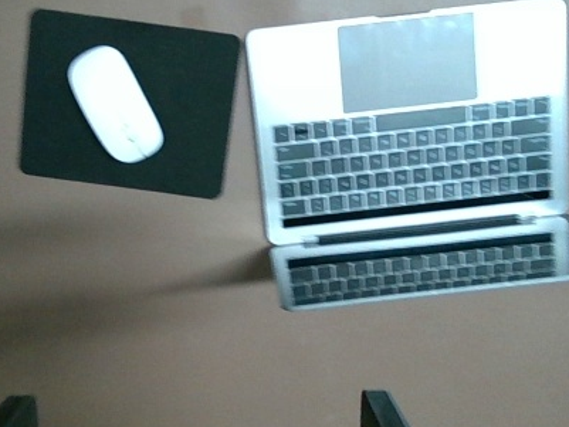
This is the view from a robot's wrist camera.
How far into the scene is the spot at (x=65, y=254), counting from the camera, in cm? 54.7cm
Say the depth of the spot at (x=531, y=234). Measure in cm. 52.3cm
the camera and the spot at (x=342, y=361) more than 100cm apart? no
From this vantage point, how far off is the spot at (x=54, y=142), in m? 0.524m
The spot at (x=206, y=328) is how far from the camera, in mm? 573mm
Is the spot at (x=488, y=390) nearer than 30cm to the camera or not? no
